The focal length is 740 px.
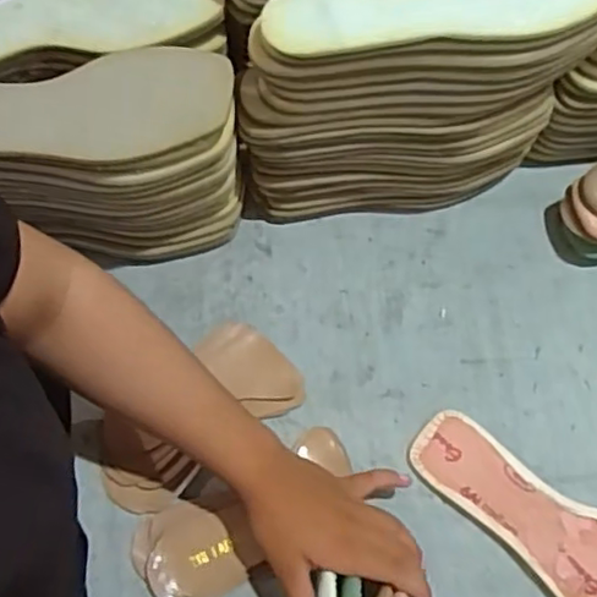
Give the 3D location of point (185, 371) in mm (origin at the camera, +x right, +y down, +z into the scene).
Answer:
(-74, 47, 483)

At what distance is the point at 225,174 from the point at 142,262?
0.451ft

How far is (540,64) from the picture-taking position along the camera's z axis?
1.662ft

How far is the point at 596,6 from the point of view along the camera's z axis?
1.526 ft

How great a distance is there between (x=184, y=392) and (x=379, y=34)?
0.845 feet

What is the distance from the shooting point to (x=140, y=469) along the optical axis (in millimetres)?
584

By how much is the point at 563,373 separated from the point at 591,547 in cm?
13.6

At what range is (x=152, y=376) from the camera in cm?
46.6

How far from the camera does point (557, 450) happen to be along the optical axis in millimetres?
627

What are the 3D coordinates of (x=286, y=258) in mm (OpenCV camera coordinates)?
(-11, -36, 661)

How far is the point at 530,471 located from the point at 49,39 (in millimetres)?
485

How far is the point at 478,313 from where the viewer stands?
665mm

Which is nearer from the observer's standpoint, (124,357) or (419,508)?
(124,357)

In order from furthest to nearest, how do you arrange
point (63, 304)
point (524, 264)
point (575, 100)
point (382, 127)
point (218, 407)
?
point (524, 264) → point (575, 100) → point (382, 127) → point (218, 407) → point (63, 304)

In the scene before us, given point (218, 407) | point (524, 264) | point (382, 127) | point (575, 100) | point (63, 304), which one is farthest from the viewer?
point (524, 264)

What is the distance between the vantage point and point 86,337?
0.441 metres

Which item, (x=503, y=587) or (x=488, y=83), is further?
(x=503, y=587)

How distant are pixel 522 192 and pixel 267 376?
29.9 centimetres

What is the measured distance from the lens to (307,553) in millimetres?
518

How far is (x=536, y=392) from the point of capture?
644 mm

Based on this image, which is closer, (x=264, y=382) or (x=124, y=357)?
(x=124, y=357)

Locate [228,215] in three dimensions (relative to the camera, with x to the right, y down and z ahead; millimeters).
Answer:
(-61, -71, 626)

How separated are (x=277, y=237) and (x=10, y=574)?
1.426 feet
